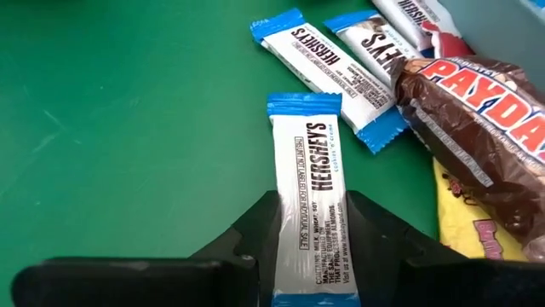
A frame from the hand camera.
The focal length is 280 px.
Input: distance the spot at (91, 136) and the brown PayDay wrapper located at (481, 128)
Report lengths in centimeters. No need to be exact.
Output: About 16cm.
Input: Give me the depth of the brown PayDay wrapper located at (481, 128). Report lengths in centimeters. No need to be exact.
Output: Close to 10cm.
Input: Work out how far the yellow wrapper located at (468, 217) is from the camera's viewpoint. Report lengths in centimeters. No need to be exact.
Output: Maybe 11cm.
Input: What's the depth to the spot at (91, 136) (centimeters)? No need to be exact.
Output: Looks like 12cm.
Input: Which of the spot at (309, 222) or the spot at (225, 122) is the shorter distance from the camera?
Output: I'd say the spot at (309, 222).
Input: Tell me the distance from the viewpoint to the spot at (321, 140). Report lengths in centimeters. No need to be exact.
Output: 11cm, roughly.
